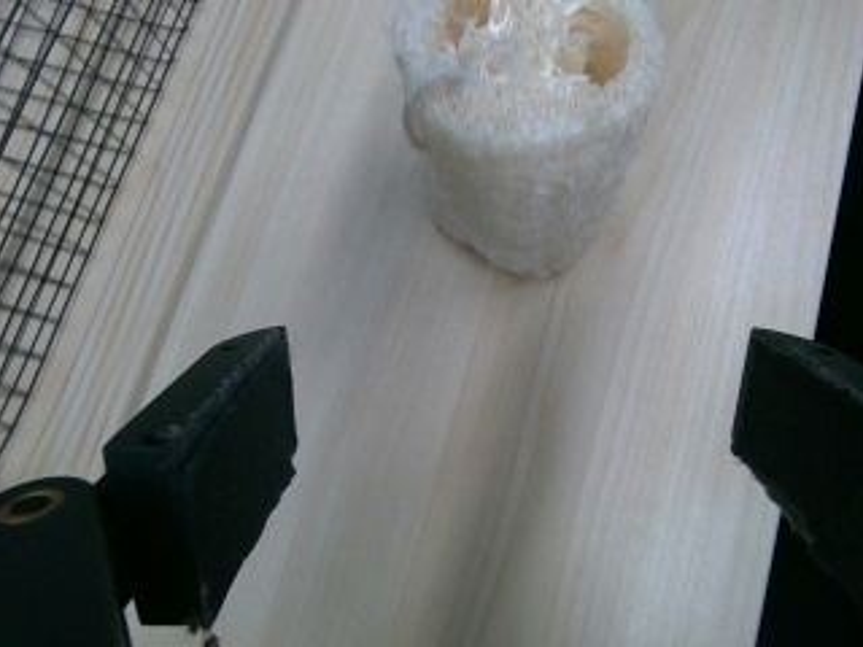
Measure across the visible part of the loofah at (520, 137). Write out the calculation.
Actual size ~ 5.2 cm
Endpoints: (408, 137), (637, 137)
Size in the image = 637 - 408 = 229 px
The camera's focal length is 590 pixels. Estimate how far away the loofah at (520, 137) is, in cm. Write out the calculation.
Depth = focal length * actual size / size in the image = 590 * 5.2 / 229 = 13.4 cm
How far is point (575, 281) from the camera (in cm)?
19.6
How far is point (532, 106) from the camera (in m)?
0.121
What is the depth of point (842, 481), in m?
0.076
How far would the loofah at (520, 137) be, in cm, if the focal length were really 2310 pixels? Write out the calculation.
Depth = focal length * actual size / size in the image = 2310 * 5.2 / 229 = 52.5 cm
